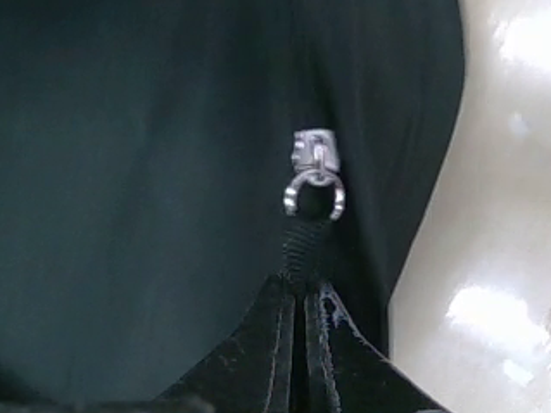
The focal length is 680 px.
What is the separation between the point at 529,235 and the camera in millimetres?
262

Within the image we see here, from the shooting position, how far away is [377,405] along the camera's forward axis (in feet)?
0.261

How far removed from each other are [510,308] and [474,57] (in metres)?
0.100

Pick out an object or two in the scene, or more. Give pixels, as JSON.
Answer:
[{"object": "silver slider", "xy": [313, 170]}]

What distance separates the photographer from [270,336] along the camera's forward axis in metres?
0.106

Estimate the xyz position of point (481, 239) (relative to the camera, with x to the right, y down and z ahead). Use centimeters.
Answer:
(8.3, 1.3, 26.9)

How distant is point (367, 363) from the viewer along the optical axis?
94mm

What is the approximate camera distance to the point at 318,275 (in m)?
0.142

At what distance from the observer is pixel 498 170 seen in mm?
263

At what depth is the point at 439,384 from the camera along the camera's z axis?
0.285m

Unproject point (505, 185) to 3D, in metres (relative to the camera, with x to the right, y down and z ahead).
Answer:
(0.090, -0.008, 0.263)

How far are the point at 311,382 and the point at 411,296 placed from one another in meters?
0.204

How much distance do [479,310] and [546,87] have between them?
9.2cm

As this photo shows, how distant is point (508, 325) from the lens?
0.885ft
